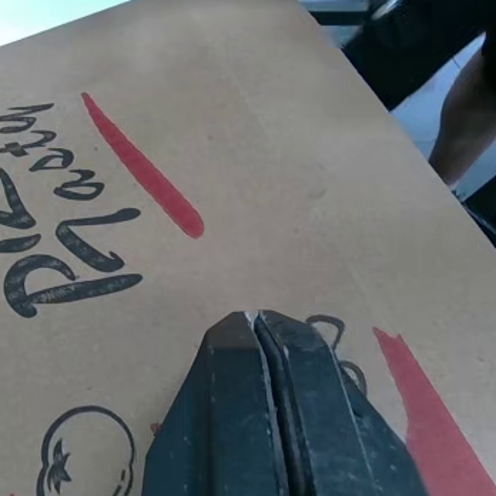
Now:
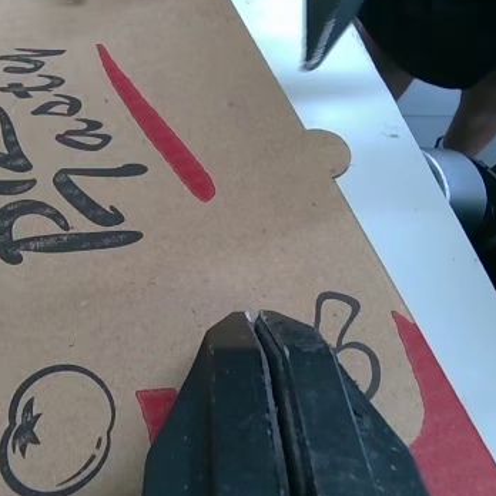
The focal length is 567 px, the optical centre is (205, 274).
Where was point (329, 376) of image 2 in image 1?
on the gripper
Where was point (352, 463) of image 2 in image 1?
on the gripper
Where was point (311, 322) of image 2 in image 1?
hidden
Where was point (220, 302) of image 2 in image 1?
hidden
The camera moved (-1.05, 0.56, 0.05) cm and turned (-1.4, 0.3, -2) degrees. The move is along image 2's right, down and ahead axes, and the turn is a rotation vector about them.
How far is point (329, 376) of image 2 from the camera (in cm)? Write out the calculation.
Same point in image 1: it moves with the camera, so can't triangulate
Estimated depth ~ 7.1 cm
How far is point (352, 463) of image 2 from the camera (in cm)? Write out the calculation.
Same point in image 1: it moves with the camera, so can't triangulate
Estimated depth ~ 6.1 cm
